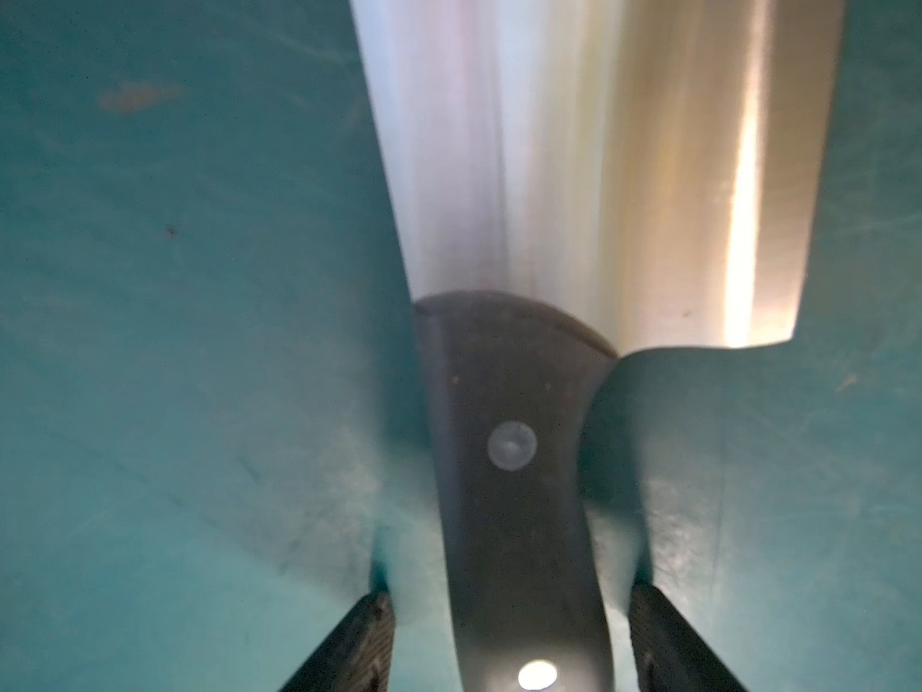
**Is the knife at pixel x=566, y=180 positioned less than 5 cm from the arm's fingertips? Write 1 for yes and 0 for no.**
0

